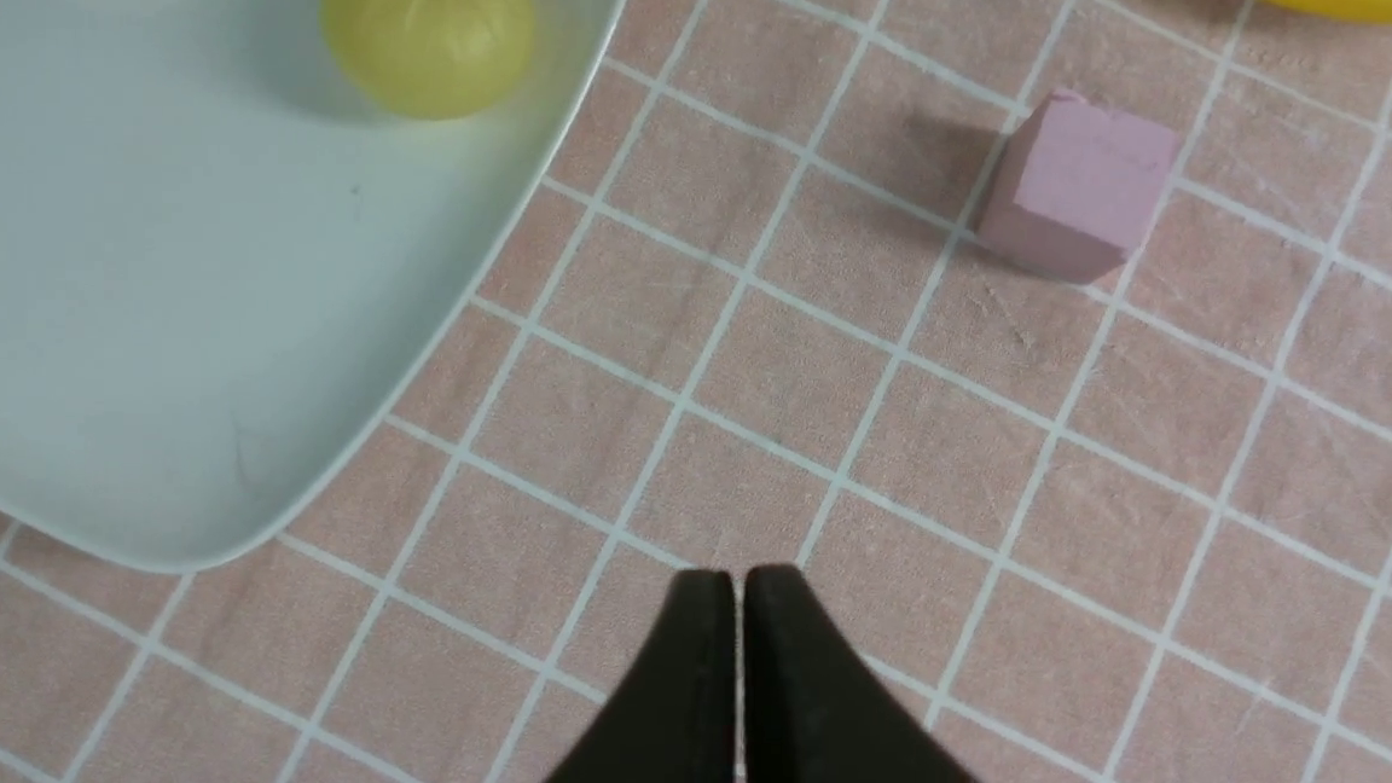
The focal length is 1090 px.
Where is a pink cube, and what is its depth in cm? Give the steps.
Position in the image: (1085, 168)
Endpoints: (1047, 273), (1107, 110)
Apparent size = √((1107 − 1047)² + (273 − 110)²) = 174 px
Actual size ≈ 4.7 cm
Depth = focal length × actual size ÷ apparent size = 1090 × 4.7 ÷ 174 = 29.4 cm
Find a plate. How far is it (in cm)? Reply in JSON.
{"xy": [195, 243], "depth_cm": 31.2}
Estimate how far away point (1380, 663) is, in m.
0.301
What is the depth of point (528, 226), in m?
0.319
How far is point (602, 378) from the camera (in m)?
0.311
